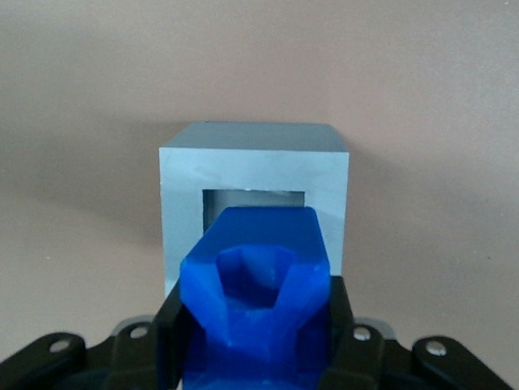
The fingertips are 128 mm off the work surface.
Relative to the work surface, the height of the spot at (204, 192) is 77 mm.
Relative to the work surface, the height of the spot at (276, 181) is 77 mm.
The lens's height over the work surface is 268 mm.
